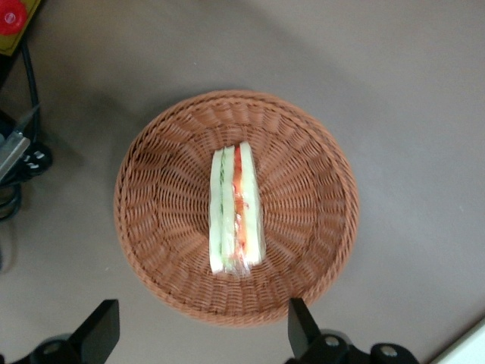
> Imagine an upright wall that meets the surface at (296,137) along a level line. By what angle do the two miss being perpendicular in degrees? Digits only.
60
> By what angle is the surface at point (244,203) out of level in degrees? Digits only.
42
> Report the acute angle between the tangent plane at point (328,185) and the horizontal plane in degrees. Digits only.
62
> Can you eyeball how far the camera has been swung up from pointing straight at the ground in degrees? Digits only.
11
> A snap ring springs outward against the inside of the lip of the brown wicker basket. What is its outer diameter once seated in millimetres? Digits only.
274
